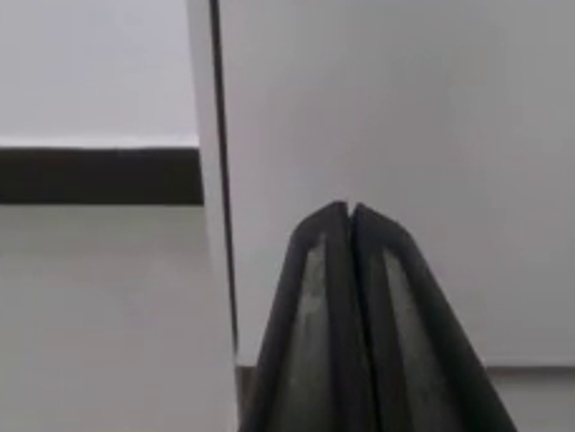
Can you tell how far the spot at (250, 180) is from the camera?
Answer: Somewhere near 42.8 centimeters.
i need the depth for the spot at (64, 198)
Answer: Roughly 81.5 centimeters from the viewpoint.
distance camera the spot at (97, 281)
Answer: Roughly 77.7 centimeters from the viewpoint.
Please tell me whether the spot at (192, 314) or the spot at (364, 114) is farther from the camera.
Answer: The more distant is the spot at (192, 314).
Given 38 centimeters, is the spot at (177, 420) nearer the camera than that?
Answer: No
Find the depth of the spot at (87, 258).
Answer: Estimated at 79.1 centimeters.
How much is the distance from the spot at (97, 281) to the spot at (87, 258)?
Answer: The distance is about 2.9 centimeters.
